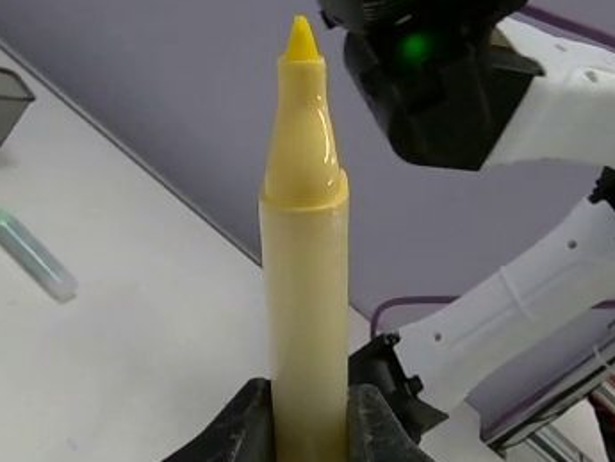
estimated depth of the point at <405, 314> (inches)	33.9
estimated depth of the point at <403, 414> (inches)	20.4
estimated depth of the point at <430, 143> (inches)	12.1
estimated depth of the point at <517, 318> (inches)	19.2
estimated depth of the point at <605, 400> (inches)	53.3
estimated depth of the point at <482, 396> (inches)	34.9
